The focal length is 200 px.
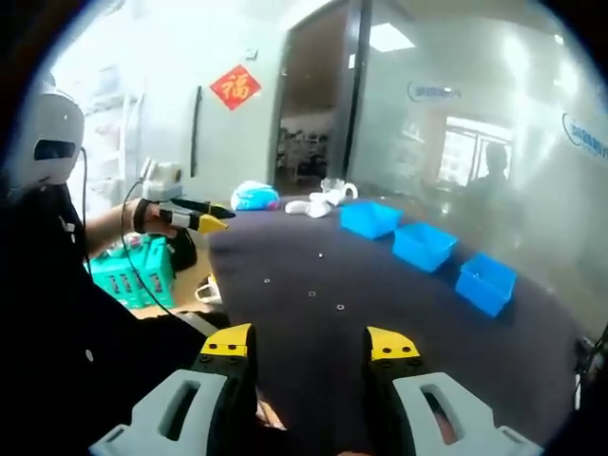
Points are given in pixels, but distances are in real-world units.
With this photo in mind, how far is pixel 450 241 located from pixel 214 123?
1756mm

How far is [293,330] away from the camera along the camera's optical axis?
0.22 m

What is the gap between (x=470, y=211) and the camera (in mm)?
529

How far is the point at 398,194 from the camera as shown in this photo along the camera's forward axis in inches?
30.72

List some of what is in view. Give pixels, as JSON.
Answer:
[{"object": "green crate", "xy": [128, 271]}, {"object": "bins", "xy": [425, 245]}]

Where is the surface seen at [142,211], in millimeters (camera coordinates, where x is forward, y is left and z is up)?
(259, 307, 41)

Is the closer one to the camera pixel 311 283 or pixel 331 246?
pixel 311 283

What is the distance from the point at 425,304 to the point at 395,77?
35.02 inches

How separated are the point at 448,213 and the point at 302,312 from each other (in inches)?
25.05

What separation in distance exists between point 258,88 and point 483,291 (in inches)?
75.19

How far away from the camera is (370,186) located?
2.961ft

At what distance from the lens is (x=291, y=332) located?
8.44 inches

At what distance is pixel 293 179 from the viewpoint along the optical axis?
1.65m

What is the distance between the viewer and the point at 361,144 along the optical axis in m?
0.89

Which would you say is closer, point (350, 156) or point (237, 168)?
point (350, 156)

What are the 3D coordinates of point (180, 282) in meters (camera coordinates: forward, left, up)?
(1.239, 1.008, -0.361)

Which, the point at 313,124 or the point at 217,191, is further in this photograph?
the point at 217,191

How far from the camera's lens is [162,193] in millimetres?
261
